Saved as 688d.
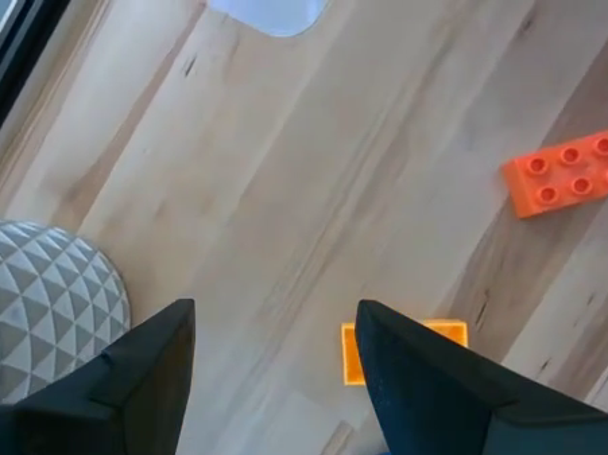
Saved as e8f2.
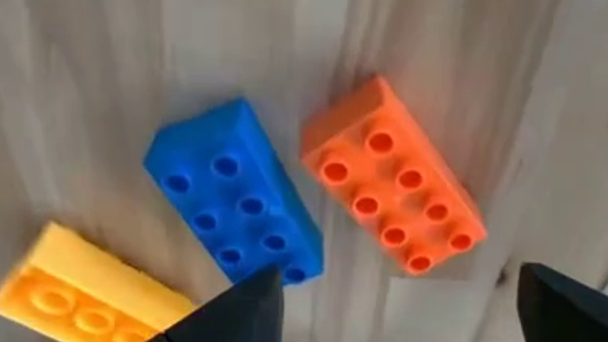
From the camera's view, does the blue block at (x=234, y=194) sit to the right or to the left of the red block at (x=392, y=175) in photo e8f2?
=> left
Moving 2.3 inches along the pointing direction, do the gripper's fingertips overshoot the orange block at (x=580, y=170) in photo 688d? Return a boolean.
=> false
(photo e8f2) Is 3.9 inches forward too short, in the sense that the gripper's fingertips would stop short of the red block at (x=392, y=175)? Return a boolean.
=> false
